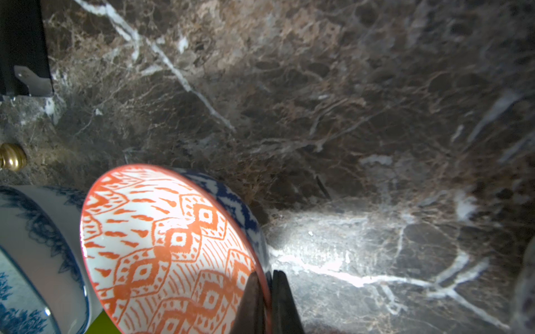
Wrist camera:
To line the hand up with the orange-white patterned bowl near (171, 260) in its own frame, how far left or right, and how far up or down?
left by 7.0 cm, down by 2.9 cm
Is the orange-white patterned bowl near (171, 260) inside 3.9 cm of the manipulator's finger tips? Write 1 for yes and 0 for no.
0
